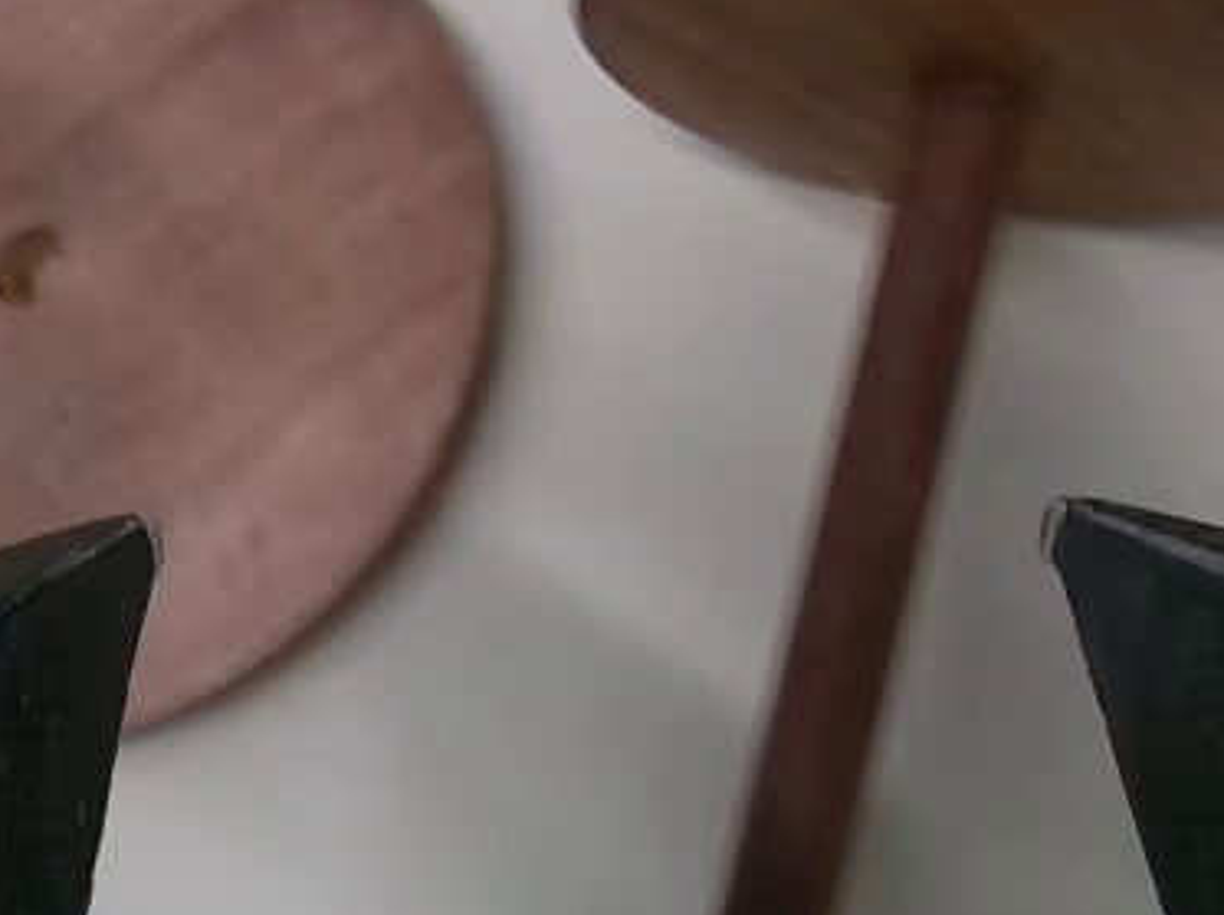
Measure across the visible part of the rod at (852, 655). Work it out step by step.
Real size ≈ 1.0 cm
Opposite edges: (788, 640), (890, 664)
Size in the image = √((890 − 788)² + (664 − 640)²) = 105 px
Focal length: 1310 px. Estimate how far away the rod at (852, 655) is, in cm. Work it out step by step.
Depth = focal length × real size ÷ size in the image = 1310 × 1.0 ÷ 105 = 12.5 cm
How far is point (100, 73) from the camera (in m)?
0.210
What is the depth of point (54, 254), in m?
0.202
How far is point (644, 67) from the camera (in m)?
0.161
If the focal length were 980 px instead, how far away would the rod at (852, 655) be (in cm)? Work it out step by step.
Depth = focal length × real size ÷ size in the image = 980 × 1.0 ÷ 105 = 9.3 cm
